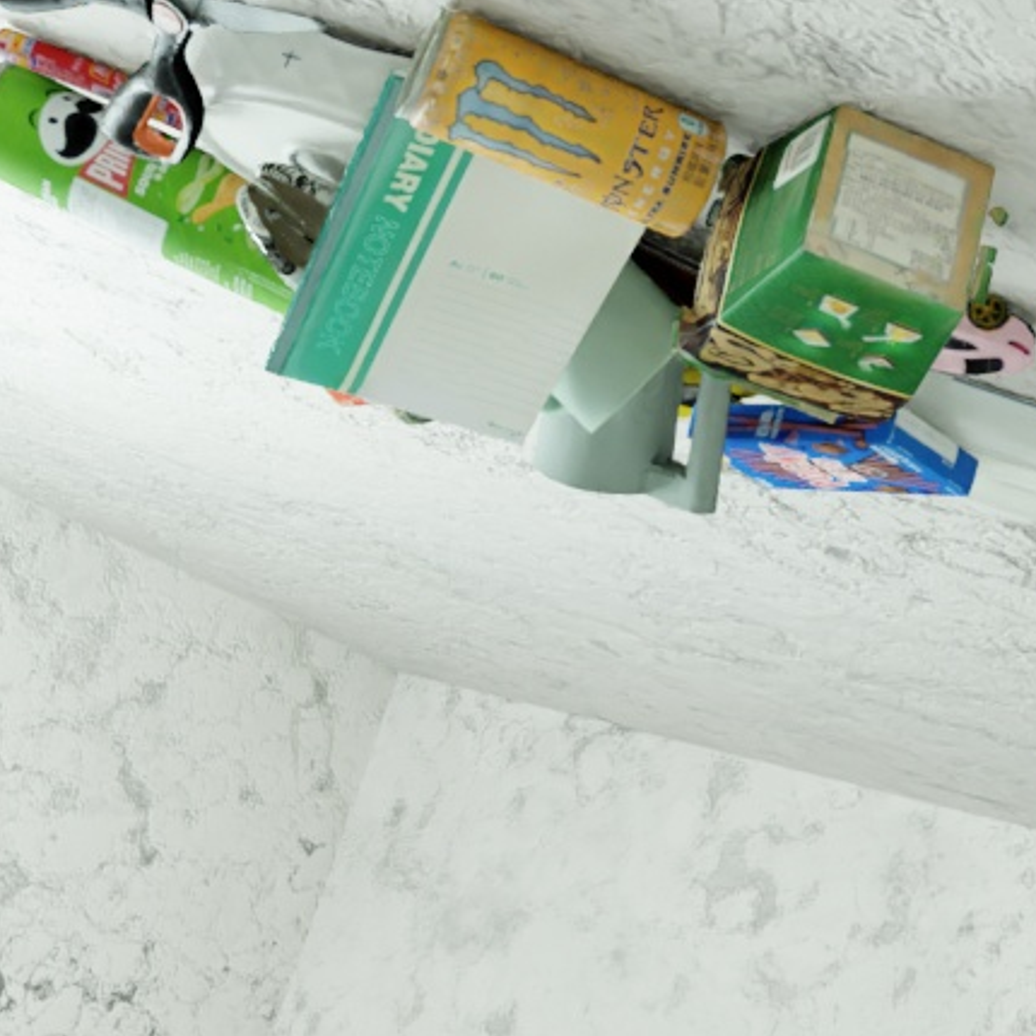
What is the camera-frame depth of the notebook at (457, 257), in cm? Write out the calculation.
Opposite edges: (405, 79), (272, 373)
True size across the line of sight: about 16.4 cm
Size in pixels = sqrt((405 - 272)^2 + (373 - 79)^2) = 323 px
Focal length: about 2210 px
Distance from the camera = focal length * true size / size in pixels = 2210 * 16.4 / 323 = 112.2 cm
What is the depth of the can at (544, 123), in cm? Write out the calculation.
Opposite edges: (415, 61), (714, 194)
True size across the line of sight: about 15.0 cm
Size in pixels = sqrt((714 - 415)^2 + (194 - 61)^2) = 327 px
Distance from the camera = focal length * true size / size in pixels = 2210 * 15.0 / 327 = 101.4 cm
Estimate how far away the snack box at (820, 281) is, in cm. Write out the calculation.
Opposite edges: (887, 119), (796, 404)
True size across the line of sight: about 13.4 cm
Size in pixels = sqrt((887 - 796)^2 + (404 - 119)^2) = 299 px
Distance from the camera = focal length * true size / size in pixels = 2210 * 13.4 / 299 = 99.0 cm
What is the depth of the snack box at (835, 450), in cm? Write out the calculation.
Opposite edges: (726, 441), (977, 461)
True size across the line of sight: about 15.0 cm
Size in pixels = sqrt((977 - 726)^2 + (461 - 441)^2) = 252 px
Distance from the camera = focal length * true size / size in pixels = 2210 * 15.0 / 252 = 131.5 cm
